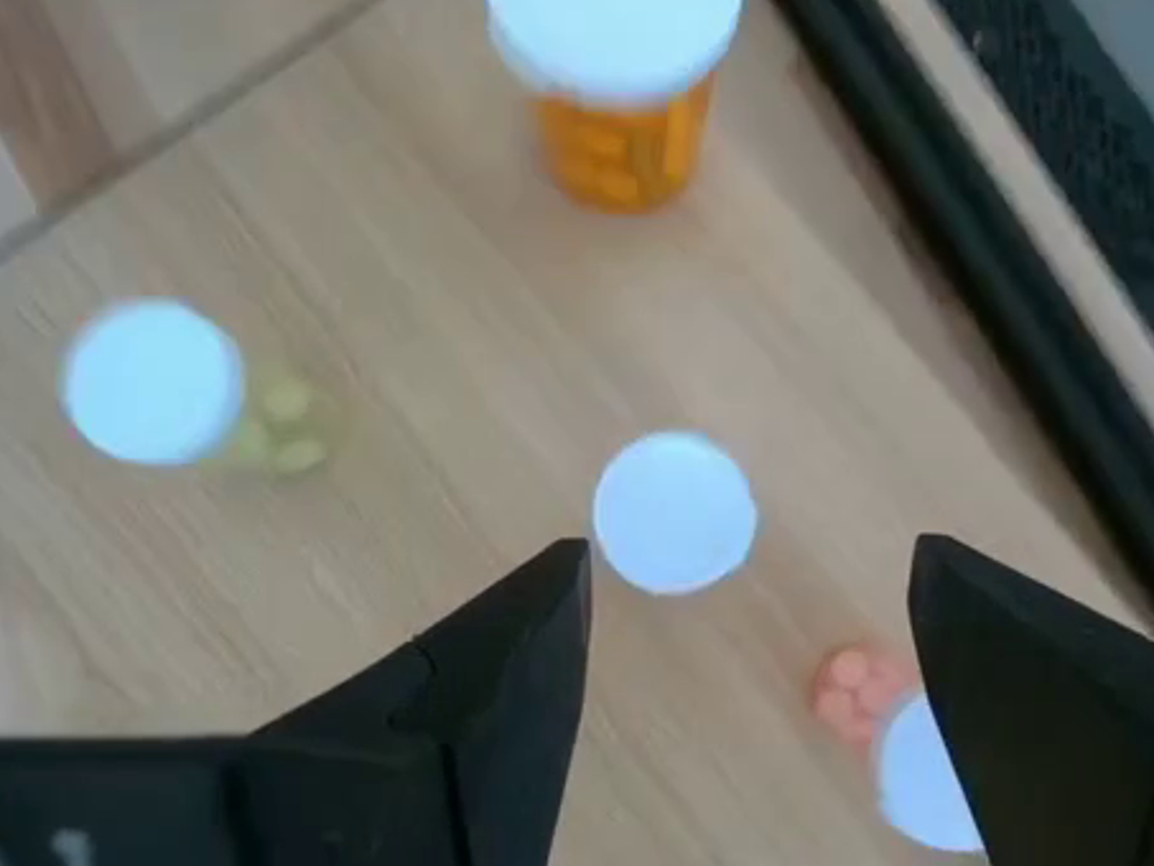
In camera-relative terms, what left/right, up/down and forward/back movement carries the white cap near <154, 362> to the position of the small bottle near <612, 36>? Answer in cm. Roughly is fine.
Right: 7 cm, then up: 6 cm, then forward: 1 cm
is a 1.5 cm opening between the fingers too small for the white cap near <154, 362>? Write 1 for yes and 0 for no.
1
